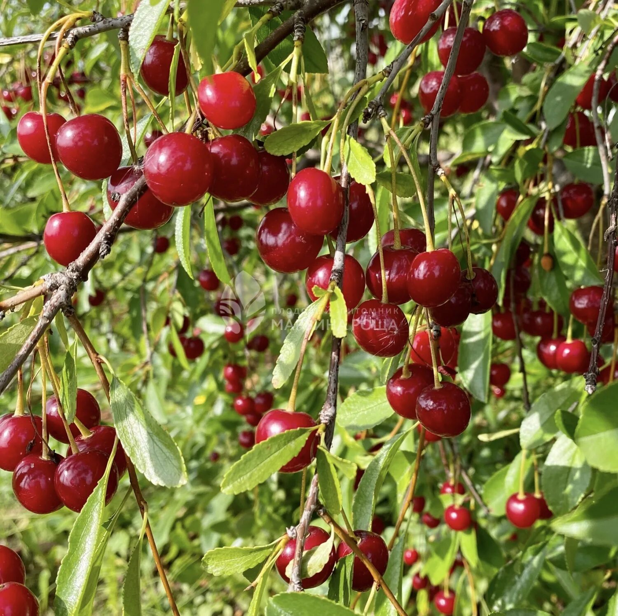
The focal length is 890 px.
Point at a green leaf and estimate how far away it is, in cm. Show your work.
Location: (145, 439)
Edge pixels: (112, 378), (176, 485)
Apparent span = √((176 - 112)² + (485 - 378)²) = 125 px
Physical span ≈ 2.9 cm
Distance from the camera = focal length × physical span / apparent span = 890 × 2.9 / 125 = 20.6 cm
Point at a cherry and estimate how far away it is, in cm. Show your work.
Location: (179, 169)
Edge pixels: (174, 133), (183, 205)
Apparent span = √((183 - 174)² + (205 - 133)²) = 73 px
Physical span ≈ 1.7 cm
Distance from the camera = focal length × physical span / apparent span = 890 × 1.7 / 73 = 20.7 cm
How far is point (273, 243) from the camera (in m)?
0.227
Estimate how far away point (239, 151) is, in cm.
21.8
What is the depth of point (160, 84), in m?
0.239
